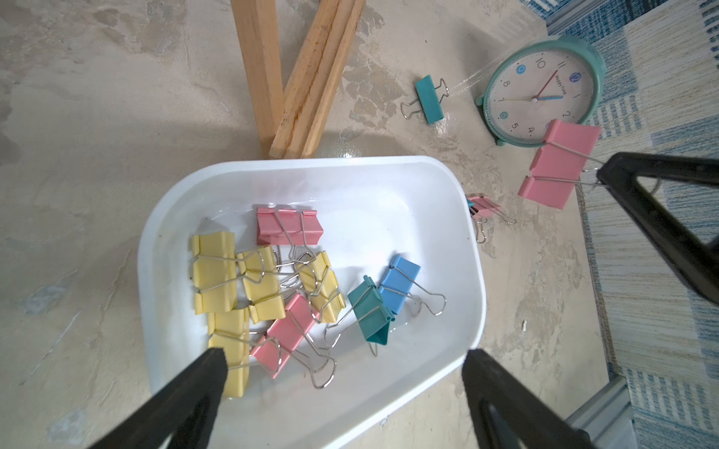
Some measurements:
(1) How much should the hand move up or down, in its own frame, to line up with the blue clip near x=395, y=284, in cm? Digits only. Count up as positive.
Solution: -7.6
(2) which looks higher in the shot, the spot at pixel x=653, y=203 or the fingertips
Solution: The spot at pixel x=653, y=203
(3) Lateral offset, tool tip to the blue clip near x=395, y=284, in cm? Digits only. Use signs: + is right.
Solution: 4.6
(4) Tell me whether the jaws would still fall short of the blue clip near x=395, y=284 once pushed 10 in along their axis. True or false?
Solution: False
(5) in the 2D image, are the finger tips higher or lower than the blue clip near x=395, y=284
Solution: Lower
